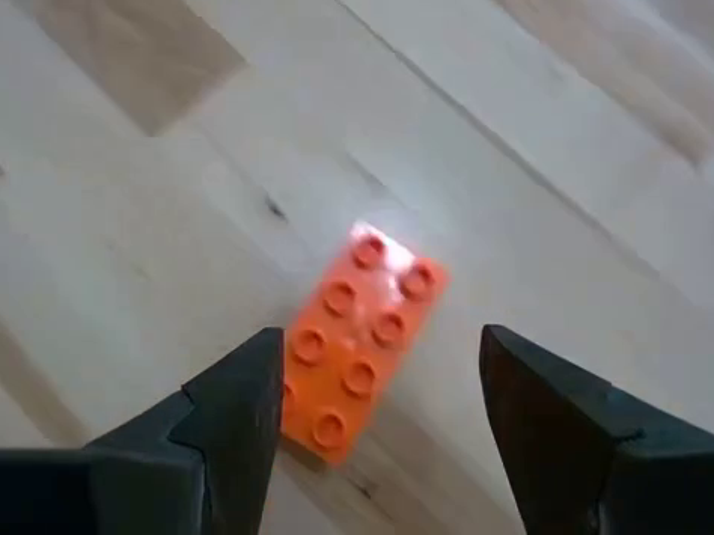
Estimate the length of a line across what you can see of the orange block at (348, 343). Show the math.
Real span ≈ 3.2 cm
Opposite edges: (298, 314), (395, 370)
Span in the image = √((395 - 298)² + (370 - 314)²) = 112 px
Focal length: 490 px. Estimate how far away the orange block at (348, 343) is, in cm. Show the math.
Depth = focal length × real span / span in the image = 490 × 3.2 / 112 = 14.0 cm
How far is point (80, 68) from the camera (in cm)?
17.8
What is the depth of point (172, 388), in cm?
15.4
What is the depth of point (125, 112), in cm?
17.4
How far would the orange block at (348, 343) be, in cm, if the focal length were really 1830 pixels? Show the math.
Depth = focal length × real span / span in the image = 1830 × 3.2 / 112 = 52.3 cm
